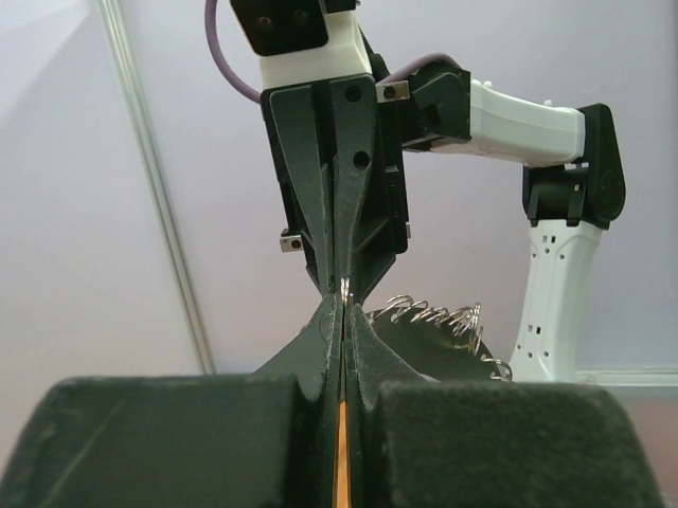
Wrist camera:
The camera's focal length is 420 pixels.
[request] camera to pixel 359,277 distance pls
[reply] 7.7 in
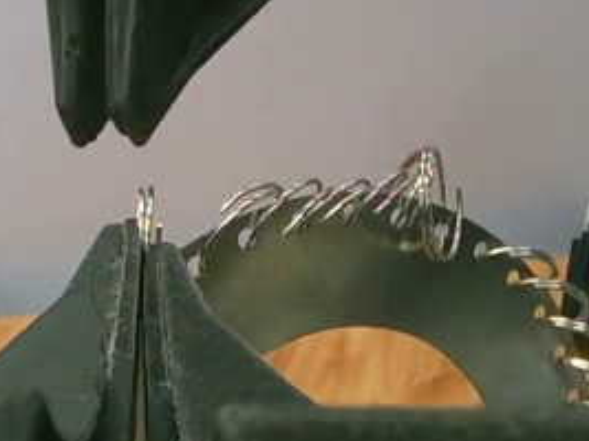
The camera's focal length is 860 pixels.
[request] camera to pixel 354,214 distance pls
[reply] 6.8 in
